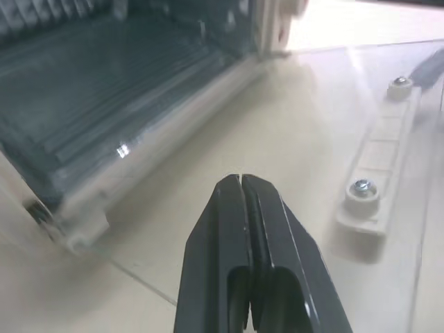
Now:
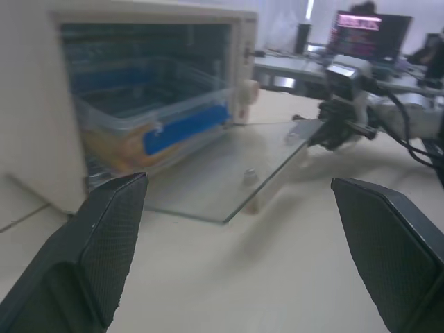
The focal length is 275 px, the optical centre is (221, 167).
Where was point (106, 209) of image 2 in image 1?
on the gripper
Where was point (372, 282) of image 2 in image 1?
on the gripper
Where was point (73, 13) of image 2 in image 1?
out of view
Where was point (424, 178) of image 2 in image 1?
out of view
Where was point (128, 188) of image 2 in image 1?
on the gripper
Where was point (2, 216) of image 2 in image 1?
out of view
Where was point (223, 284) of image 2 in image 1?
out of view
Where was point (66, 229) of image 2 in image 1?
on the gripper
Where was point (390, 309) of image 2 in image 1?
on the gripper
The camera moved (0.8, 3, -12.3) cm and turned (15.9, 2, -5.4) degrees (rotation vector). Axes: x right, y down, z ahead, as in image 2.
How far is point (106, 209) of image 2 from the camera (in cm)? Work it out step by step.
Match in image 1: it moves with the camera, so can't triangulate
Depth ≈ 6.8 cm
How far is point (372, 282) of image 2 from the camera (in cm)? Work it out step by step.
Match in image 1: it moves with the camera, so can't triangulate
Depth ≈ 7.7 cm
